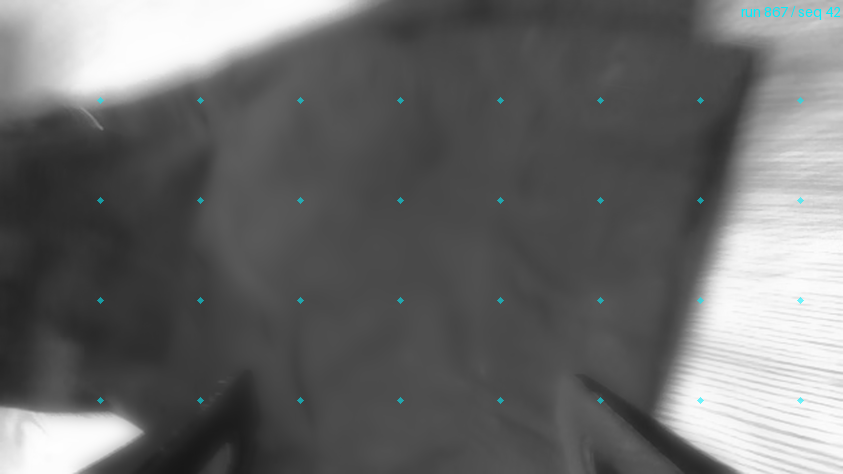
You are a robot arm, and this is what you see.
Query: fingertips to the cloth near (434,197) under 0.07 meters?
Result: no
